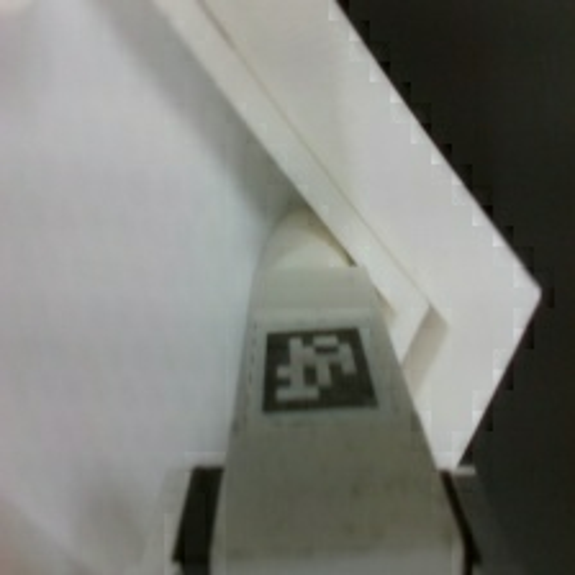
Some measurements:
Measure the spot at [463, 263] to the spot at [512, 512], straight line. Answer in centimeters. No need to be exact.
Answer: ~9 centimeters
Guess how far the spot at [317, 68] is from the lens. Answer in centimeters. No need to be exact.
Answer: Approximately 11 centimeters.
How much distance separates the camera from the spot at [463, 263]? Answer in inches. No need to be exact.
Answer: Approximately 5 inches.
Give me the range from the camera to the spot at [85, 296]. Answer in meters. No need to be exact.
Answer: I'd estimate 0.15 meters.
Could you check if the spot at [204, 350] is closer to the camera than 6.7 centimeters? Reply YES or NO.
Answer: NO
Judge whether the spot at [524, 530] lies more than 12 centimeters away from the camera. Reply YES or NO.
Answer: YES
